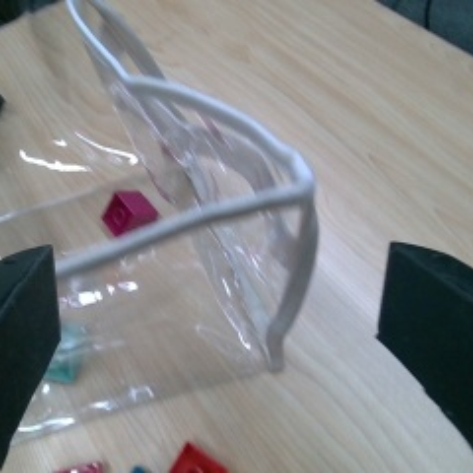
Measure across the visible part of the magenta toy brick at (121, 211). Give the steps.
Physical size ~ 4.4 cm
Edge pixels: (102, 219), (148, 201)
Size in the image = sqrt((148 - 102)**2 + (219 - 201)**2) = 49 px
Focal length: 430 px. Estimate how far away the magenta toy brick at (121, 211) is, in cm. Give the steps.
Distance = focal length * physical size / size in the image = 430 * 4.4 / 49 = 38.6 cm
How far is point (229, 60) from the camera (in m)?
0.476
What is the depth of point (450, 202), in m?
0.367
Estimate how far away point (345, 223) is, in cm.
36.4
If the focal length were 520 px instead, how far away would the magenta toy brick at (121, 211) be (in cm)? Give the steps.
Distance = focal length * physical size / size in the image = 520 * 4.4 / 49 = 46.7 cm
